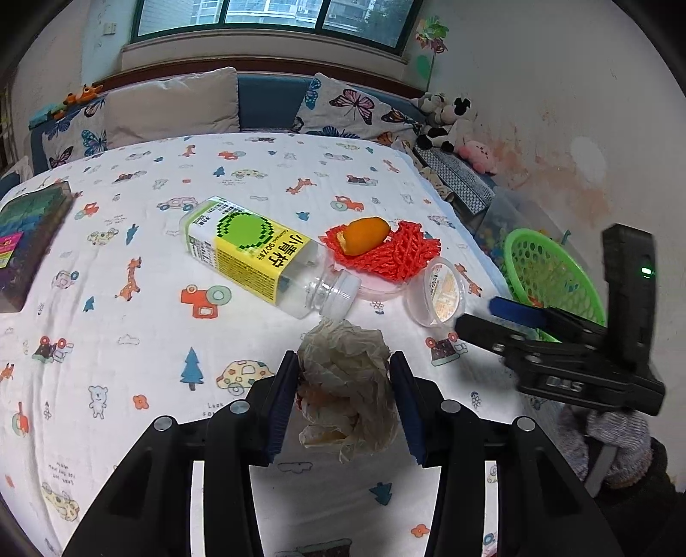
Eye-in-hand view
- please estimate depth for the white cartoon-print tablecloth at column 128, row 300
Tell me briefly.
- Around 17.7 cm.
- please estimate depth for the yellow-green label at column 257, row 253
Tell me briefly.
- Around 18.6 cm.
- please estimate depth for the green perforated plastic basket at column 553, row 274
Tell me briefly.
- Around 41.6 cm.
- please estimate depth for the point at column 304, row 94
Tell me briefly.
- Around 92.4 cm.
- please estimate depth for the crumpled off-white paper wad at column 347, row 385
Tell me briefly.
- Around 10.2 cm.
